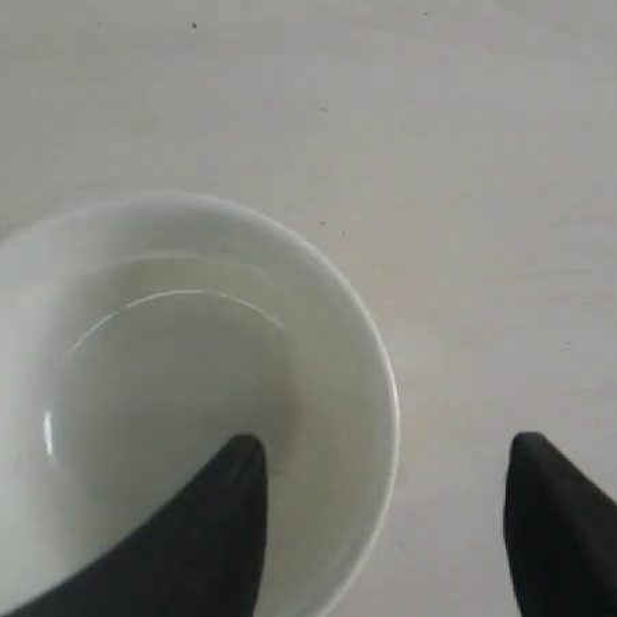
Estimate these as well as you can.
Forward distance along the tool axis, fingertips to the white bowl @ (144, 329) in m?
0.106
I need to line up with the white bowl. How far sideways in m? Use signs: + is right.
-0.080
